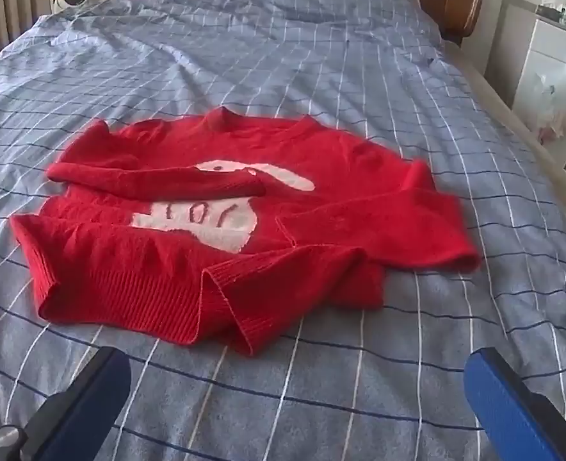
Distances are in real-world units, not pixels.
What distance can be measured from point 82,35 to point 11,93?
48.8cm

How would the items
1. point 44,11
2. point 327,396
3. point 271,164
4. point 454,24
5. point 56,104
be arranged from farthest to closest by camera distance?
point 44,11 → point 454,24 → point 56,104 → point 271,164 → point 327,396

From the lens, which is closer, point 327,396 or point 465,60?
point 327,396

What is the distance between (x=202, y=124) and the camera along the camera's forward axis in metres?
0.558

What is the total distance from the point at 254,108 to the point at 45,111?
1.255 ft

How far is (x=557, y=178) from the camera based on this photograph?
63.5 cm

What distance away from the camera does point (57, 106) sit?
61.3 cm

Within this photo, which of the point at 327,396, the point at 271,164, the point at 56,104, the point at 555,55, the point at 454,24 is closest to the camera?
the point at 327,396

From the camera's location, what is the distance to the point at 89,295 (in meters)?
0.293

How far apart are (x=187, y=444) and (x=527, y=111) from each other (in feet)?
5.990

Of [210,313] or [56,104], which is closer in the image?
[210,313]

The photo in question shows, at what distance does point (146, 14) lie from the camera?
1.208 m

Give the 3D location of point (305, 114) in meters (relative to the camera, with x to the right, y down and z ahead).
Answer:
(0.036, -0.187, 0.618)

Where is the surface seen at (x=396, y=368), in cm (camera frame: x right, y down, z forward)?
(8.6, 10.5, 28.0)

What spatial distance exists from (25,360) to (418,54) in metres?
1.198

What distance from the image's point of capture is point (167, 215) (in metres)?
0.388

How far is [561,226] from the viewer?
420mm

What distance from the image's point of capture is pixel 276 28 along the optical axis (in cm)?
113.1

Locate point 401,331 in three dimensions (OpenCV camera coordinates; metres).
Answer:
(0.097, 0.083, 0.308)

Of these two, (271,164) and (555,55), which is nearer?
(271,164)

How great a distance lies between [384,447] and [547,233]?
0.345 metres

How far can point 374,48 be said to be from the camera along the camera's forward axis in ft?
3.457

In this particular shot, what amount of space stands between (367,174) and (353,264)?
0.202 metres
